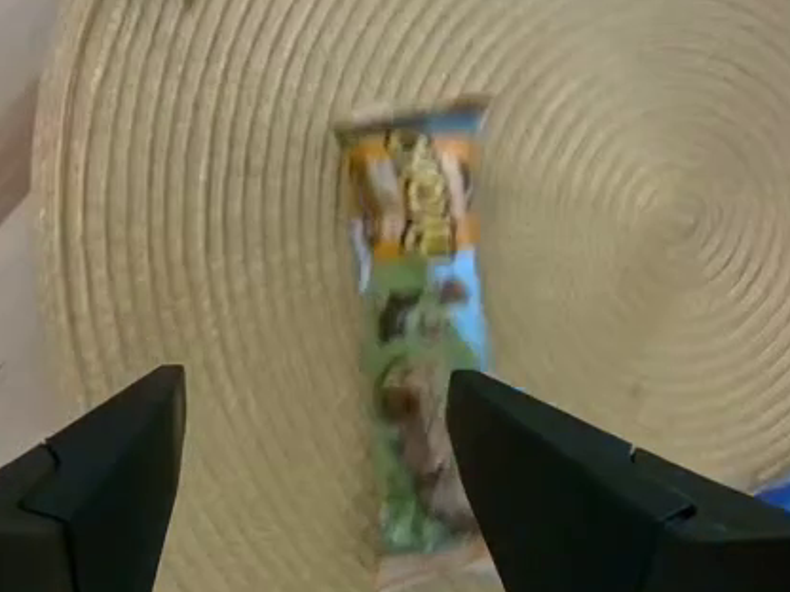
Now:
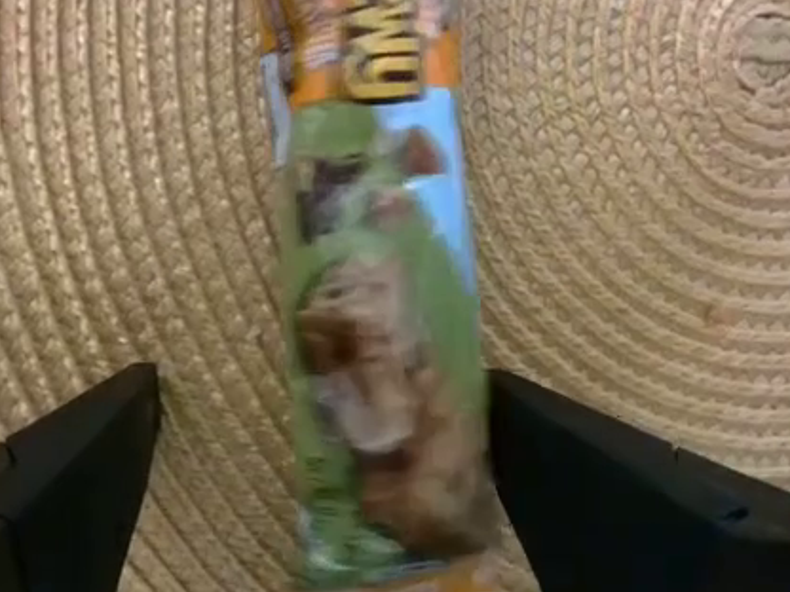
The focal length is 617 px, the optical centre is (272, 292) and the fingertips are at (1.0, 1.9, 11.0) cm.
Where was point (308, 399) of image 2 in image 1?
[385, 438]
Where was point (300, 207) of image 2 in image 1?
[380, 320]
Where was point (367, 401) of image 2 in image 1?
[423, 440]
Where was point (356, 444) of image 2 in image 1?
[415, 465]
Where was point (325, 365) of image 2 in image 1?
[399, 417]
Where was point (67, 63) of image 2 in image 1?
[228, 217]
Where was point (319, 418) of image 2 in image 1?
[394, 449]
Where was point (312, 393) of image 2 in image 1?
[387, 435]
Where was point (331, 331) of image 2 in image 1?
[401, 396]
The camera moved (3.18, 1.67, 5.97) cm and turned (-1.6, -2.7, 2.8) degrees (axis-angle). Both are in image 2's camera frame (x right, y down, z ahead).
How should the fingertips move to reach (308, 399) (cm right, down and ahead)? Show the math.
Match in image 1: (385, 438)
Lens distortion: small
Without the rotation = (385, 438) rotated by (1.6, 2.7, -2.8) degrees = (421, 415)
Disparity in x = 421 - 308 = 113 px
Pixels from centre = 421 - 272 = 149 px
Depth = (focal length * move right - pixels from centre * move ahead) / disparity = (617 * 3.18 - 149 * 5.97) / 113 = (1962.06 - 889.53) / 113 = 1072.53 / 113 = 9.5 cm
Right of the camera = (x - centre x) * depth / focal length = (308 - 272) * 9.5 / 617 = 0.6 cm
Down from the camera = (y - centre y) * depth / focal length = (399 - 292) * 9.5 / 617 = 1.6 cm
Offset = (right, down, depth) - fingertips = (0.6, 1.6, 9.5) - (1.0, 1.9, 11.0) = (-0.4, -0.3, -1.5) cm
Would closing now pinch that exact spot? yes
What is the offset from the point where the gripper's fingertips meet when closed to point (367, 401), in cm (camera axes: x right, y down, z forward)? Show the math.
Match in image 1: (423, 440)
Lens distortion: small
Without the rotation = (423, 440) rotated by (1.6, 2.7, -2.8) degrees = (460, 415)
Disparity in x = 460 - 367 = 93 px
Pixels from centre = 460 - 272 = 188 px
Depth = (focal length * move right - pixels from centre * move ahead) / disparity = (617 * 3.18 - 188 * 5.97) / 93 = (1962.06 - 1122.36) / 93 = 839.7 / 93 = 9.0 cm
Right of the camera = (x - centre x) * depth / focal length = (367 - 272) * 9.0 / 617 = 1.4 cm
Down from the camera = (y - centre y) * depth / focal length = (401 - 292) * 9.0 / 617 = 1.6 cm
Offset = (right, down, depth) - fingertips = (1.4, 1.6, 9.0) - (1.0, 1.9, 11.0) = (0.4, -0.3, -2.0) cm
Would closing now pinch that exact spot? yes
